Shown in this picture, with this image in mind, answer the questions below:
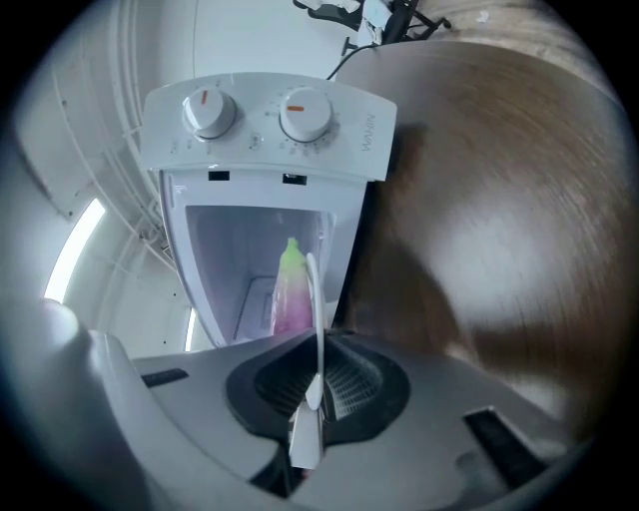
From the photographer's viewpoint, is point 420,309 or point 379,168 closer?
point 420,309

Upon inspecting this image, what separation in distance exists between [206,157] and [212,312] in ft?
0.711

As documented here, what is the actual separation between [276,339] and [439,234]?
0.437ft

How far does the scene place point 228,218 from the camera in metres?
0.271

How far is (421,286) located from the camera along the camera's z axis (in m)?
0.106

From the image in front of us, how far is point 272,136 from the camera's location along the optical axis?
0.320 ft

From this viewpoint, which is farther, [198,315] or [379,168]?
[198,315]

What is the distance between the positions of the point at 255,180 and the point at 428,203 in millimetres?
158

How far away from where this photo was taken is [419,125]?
3.74 inches

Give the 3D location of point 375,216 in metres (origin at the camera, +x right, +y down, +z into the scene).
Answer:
(0.068, -0.045, 0.176)

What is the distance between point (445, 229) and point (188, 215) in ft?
0.796

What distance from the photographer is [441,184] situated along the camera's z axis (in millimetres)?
87

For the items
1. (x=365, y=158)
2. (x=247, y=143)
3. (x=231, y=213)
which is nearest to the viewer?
(x=247, y=143)

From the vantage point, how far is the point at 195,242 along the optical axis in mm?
153

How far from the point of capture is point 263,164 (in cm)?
11.7

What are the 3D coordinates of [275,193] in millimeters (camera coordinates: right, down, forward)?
(-47, -61, 146)

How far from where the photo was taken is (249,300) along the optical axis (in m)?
0.374
